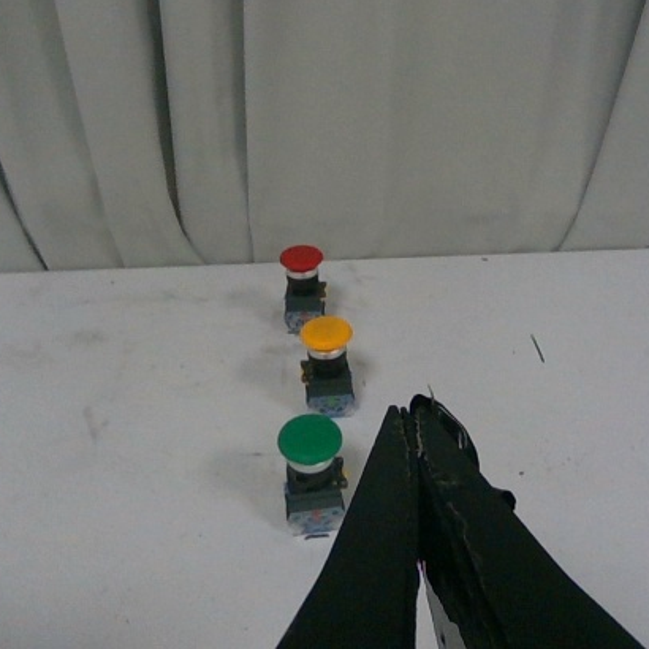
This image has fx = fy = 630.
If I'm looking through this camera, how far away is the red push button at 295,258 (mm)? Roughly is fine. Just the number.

549

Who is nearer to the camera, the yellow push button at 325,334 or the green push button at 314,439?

green push button

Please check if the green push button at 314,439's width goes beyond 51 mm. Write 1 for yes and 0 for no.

0

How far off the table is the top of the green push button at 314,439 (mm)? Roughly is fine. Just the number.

78

